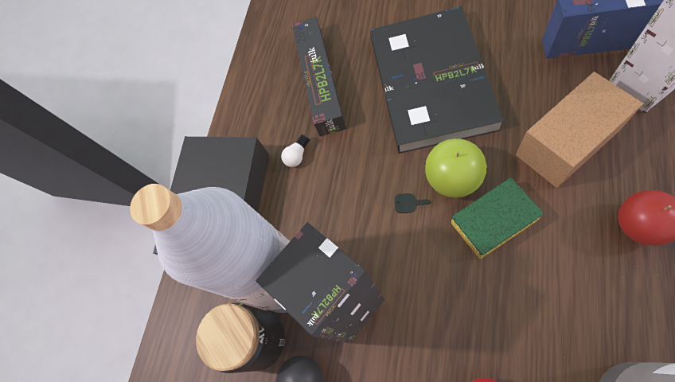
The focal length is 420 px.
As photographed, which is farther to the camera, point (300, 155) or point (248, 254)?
point (300, 155)

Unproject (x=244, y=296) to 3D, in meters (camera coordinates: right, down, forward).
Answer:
(-0.092, 0.104, 0.414)

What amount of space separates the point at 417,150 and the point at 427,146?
1.6 cm

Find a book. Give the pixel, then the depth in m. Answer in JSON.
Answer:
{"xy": [434, 80], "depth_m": 0.613}

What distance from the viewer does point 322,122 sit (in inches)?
24.08

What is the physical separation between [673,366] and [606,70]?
412mm

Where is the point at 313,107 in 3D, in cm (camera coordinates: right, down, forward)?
(-3.6, -12.3, 62.0)

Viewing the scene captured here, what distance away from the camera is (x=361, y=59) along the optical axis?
0.685m

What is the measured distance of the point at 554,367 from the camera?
477 mm

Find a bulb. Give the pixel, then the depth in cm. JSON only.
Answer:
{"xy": [294, 152], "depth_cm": 61.0}

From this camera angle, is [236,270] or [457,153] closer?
[236,270]

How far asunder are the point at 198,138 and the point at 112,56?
181.1 centimetres

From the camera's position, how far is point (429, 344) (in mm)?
510

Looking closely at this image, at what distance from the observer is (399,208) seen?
57.7cm

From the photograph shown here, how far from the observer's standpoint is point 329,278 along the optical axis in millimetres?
360

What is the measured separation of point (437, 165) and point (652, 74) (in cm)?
28.8

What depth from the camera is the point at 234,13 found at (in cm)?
202.6

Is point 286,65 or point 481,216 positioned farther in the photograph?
point 286,65

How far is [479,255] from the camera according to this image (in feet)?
1.723

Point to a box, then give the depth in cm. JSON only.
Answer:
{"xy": [321, 286], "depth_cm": 35.9}
